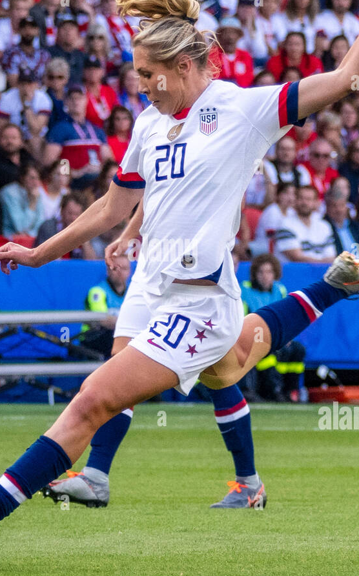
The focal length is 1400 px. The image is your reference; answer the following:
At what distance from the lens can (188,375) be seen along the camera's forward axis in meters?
5.65

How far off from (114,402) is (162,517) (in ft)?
6.77

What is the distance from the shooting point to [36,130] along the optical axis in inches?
633

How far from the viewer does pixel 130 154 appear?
19.9 feet

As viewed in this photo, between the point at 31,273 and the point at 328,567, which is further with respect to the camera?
the point at 31,273

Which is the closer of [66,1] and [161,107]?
[161,107]

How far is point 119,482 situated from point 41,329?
6.28 metres

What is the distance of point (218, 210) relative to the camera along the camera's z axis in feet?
18.8

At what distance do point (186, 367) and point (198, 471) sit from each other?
13.8 ft

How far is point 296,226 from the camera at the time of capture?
16327 mm

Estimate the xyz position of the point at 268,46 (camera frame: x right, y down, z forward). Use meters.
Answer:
(1.20, -3.25, 18.80)

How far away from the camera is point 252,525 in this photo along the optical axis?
7.08 meters

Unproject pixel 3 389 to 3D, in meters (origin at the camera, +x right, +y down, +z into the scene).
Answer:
(-1.92, 1.10, 15.21)

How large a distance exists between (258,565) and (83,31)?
1225 cm

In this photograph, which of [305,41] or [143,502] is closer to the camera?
[143,502]

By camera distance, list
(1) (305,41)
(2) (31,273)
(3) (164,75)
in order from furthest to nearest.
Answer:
1. (1) (305,41)
2. (2) (31,273)
3. (3) (164,75)

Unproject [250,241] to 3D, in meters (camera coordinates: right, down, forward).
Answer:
(0.83, -0.54, 16.31)

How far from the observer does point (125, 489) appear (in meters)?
8.65

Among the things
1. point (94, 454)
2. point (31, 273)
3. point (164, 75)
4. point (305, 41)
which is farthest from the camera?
point (305, 41)

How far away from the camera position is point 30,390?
1533 cm

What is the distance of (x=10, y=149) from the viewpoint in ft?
51.0

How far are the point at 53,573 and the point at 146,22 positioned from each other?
2.30 meters

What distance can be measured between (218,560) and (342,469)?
413cm
